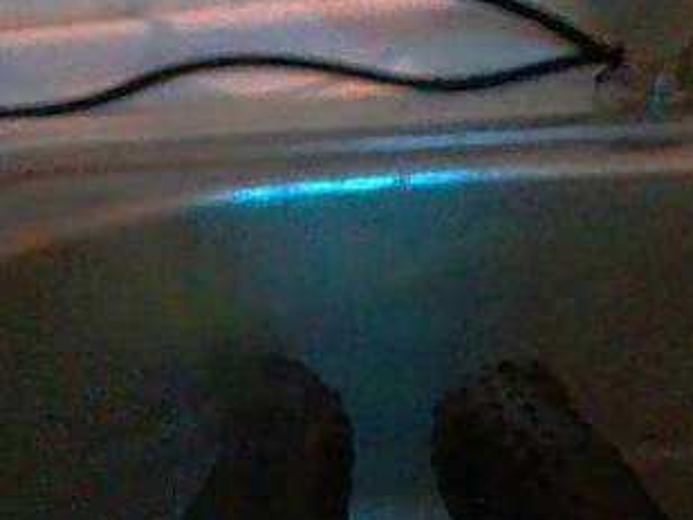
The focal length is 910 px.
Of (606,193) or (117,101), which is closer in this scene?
(606,193)

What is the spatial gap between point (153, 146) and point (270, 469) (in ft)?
0.907

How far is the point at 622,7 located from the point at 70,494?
234 millimetres

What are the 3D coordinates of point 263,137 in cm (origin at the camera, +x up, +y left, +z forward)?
(4.4, 3.1, 33.4)

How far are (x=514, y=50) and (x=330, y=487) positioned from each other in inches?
11.80

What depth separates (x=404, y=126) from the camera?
321mm

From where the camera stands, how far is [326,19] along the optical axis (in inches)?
14.58

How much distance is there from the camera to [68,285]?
294mm

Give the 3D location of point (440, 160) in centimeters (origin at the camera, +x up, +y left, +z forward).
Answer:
(3.3, -3.1, 30.7)

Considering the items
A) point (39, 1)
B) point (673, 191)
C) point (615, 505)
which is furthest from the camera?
point (39, 1)

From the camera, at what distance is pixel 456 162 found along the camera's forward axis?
0.305 meters

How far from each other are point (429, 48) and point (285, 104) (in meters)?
0.061

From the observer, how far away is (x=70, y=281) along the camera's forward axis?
29.4cm

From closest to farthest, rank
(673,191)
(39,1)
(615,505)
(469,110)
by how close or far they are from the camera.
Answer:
(615,505) < (673,191) < (469,110) < (39,1)

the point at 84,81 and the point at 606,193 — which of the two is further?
the point at 84,81

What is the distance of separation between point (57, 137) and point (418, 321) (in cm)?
16.8

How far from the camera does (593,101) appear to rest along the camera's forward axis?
1.095 feet

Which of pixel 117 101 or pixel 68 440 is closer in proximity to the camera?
pixel 68 440

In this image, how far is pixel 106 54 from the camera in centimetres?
39.2

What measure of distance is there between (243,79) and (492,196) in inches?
5.26

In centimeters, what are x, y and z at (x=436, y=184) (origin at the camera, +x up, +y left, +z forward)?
(2.4, -2.9, 30.3)

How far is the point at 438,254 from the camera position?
0.309m

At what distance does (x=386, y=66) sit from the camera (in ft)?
1.202
